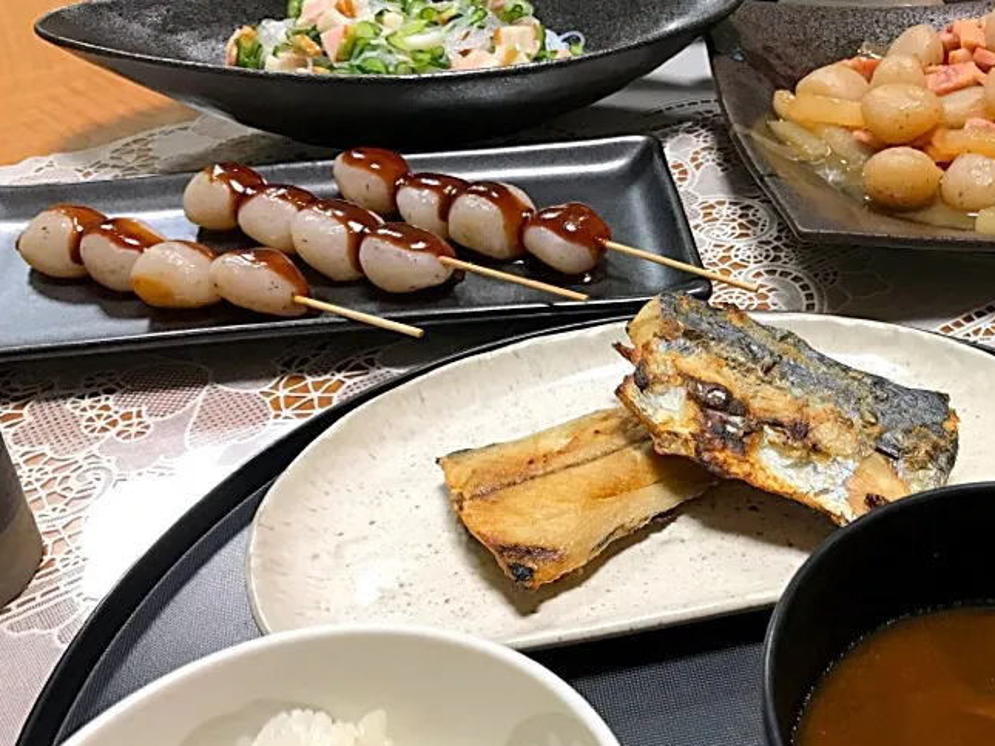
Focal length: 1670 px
When point (816, 383) and the black oval bowl at pixel (400, 105) are compared by camera distance, the farther is the black oval bowl at pixel (400, 105).
The camera sees the mitarashi dango skewer at pixel (491, 216) at a depth of 550mm.
From the viewpoint of this photo, the beige round plate at pixel (654, 574) is 433mm away.
Weighing the grilled mackerel fillet at pixel (781, 412) against point (386, 190) for camera distance, the nearer is the grilled mackerel fillet at pixel (781, 412).
From the lens, point (597, 578) is about 431mm away.
The image puts point (323, 541) at a depth of 430mm.
